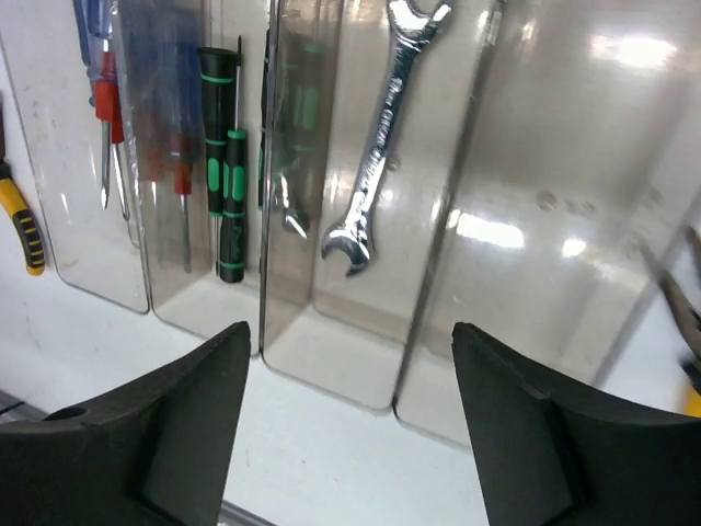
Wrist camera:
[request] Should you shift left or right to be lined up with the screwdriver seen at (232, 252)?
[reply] Left
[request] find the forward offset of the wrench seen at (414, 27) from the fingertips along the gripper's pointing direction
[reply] 0.131m
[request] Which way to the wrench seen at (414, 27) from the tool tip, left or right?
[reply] Right
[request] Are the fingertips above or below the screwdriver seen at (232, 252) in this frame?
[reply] Below
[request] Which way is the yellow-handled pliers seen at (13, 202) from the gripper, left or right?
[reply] Left
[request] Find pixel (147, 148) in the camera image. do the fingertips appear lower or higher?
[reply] Lower
